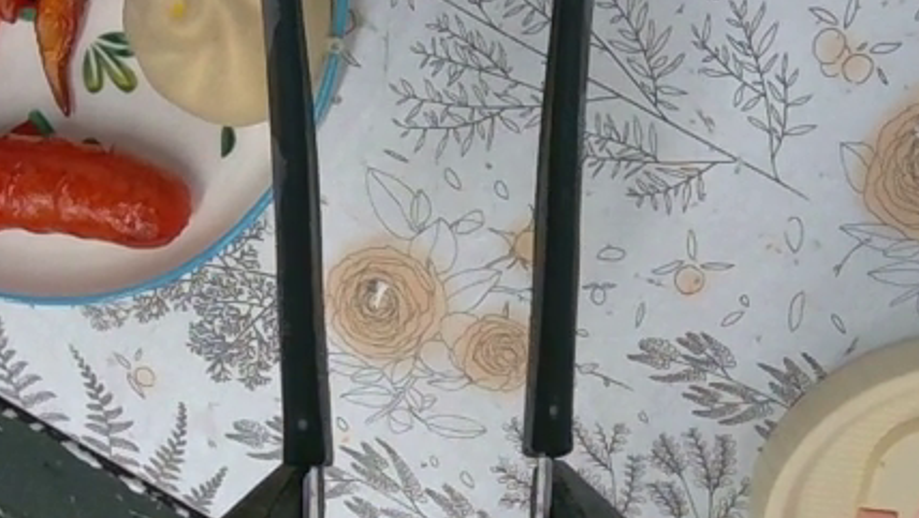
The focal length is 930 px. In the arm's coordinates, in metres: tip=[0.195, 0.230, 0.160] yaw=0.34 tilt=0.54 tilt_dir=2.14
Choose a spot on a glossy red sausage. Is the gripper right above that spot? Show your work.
Glossy red sausage: pixel (39, 185)
Where the gripper would land: (497, 246)
Error right in the picture ≈ -0.131 m
Error up in the picture ≈ 0.024 m
Picture right, in the arm's axes = (cos(yaw), sin(yaw)) = (cos(0.34), sin(0.34)) = (0.943, 0.333)
Picture up, in the arm's axes = (-sin(yaw), cos(yaw)) = (-0.333, 0.943)
Move = error right * picture right + error up * picture up = -0.131 * (0.943, 0.333) + 0.024 * (-0.333, 0.943) = (-0.132, -0.021) m
Target = tip + move = (0.195, 0.230) + (-0.132, -0.021) = (0.063, 0.209) m
Length of the move = sqrt((-0.132)^2 + (-0.021)^2) = 0.134 m
Lined up (within 0.02 m)? 0.134 >= 0.02, so no
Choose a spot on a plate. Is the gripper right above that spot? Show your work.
Plate: pixel (33, 267)
Where the gripper would land: (497, 246)
Error right in the picture ≈ -0.147 m
Error up in the picture ≈ -0.005 m
Picture right, in the arm's axes = (cos(yaw), sin(yaw)) = (cos(0.34), sin(0.34)) = (0.943, 0.333)
Picture up, in the arm's axes = (-sin(yaw), cos(yaw)) = (-0.333, 0.943)
Move = error right * picture right + error up * picture up = -0.147 * (0.943, 0.333) + (-0.005) * (-0.333, 0.943) = (-0.137, -0.054) m
Target = tip + move = (0.195, 0.230) + (-0.137, -0.054) = (0.058, 0.176) m
Length of the move = sqrt((-0.137)^2 + (-0.054)^2) = 0.147 m
Lined up (within 0.02 m)? 0.147 >= 0.02, so no
